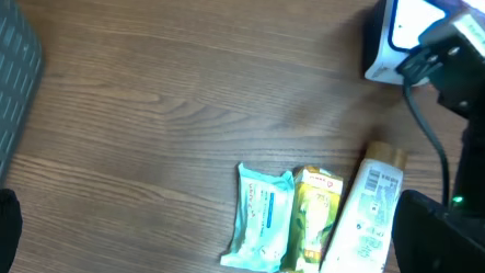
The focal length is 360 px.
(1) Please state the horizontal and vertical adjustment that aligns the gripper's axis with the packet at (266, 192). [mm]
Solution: The gripper should go 83 mm right and 245 mm down.
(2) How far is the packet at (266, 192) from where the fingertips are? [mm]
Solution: Estimated at 374 mm.
